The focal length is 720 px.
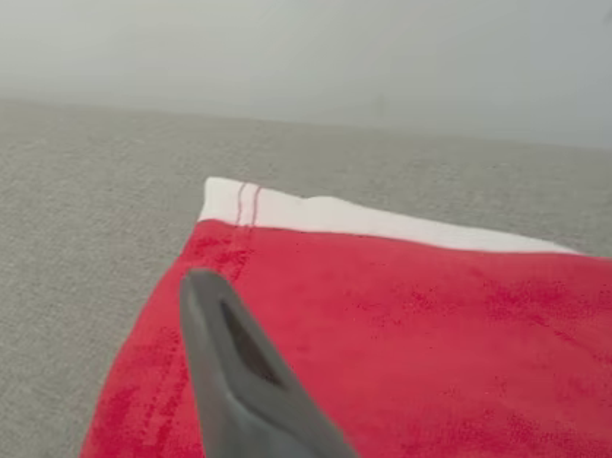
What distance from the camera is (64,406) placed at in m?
0.225

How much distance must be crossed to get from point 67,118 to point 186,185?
0.131 metres

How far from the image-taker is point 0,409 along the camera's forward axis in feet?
0.742

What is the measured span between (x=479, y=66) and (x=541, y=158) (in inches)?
7.03

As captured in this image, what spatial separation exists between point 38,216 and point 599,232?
0.728 ft

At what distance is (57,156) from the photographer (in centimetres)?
37.4

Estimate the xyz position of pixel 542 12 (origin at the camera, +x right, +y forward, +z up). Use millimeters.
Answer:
(123, 458, 118)

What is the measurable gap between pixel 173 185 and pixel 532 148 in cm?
14.7

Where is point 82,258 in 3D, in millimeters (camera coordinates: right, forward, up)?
(-91, 291, -12)

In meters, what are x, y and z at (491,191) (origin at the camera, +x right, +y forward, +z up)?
(0.065, 0.304, 0.013)

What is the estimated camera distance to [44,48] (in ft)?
1.943

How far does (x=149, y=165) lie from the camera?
1.159ft

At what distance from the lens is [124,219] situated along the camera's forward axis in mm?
312

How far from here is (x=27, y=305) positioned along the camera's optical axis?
10.58 inches

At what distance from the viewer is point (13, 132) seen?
41.3cm

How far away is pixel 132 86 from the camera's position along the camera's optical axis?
1.912 ft
